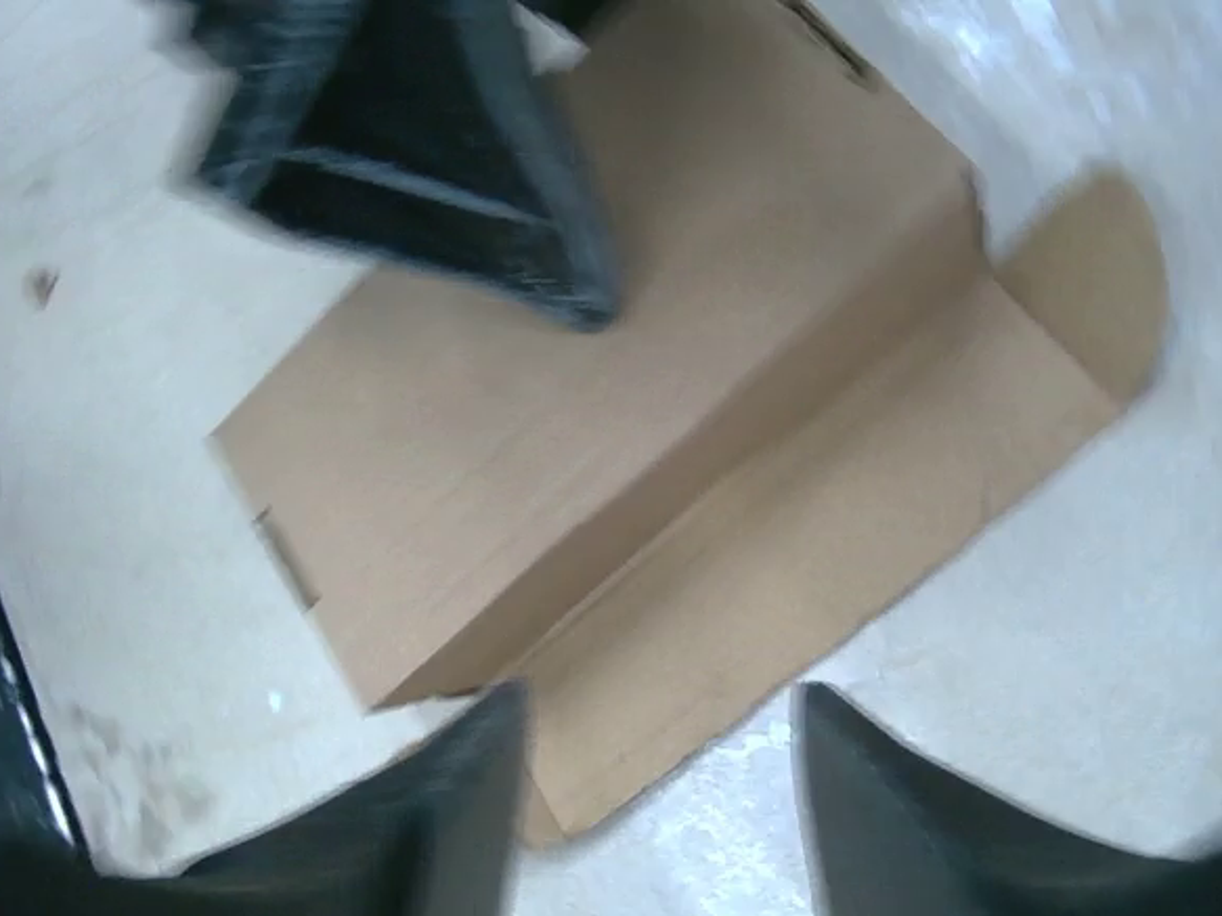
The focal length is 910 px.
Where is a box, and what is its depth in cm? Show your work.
Pixel: (617, 514)
Edge pixels: (395, 704), (942, 137)
Size in pixels = √((942 − 395)² + (704 − 137)²) = 788 px
Physical size ≈ 17.3 cm
Distance from the camera = focal length × physical size ÷ size in pixels = 910 × 17.3 ÷ 788 = 20.0 cm
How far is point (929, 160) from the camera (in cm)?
17.5
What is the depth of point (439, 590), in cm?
20.9
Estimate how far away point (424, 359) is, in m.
0.215
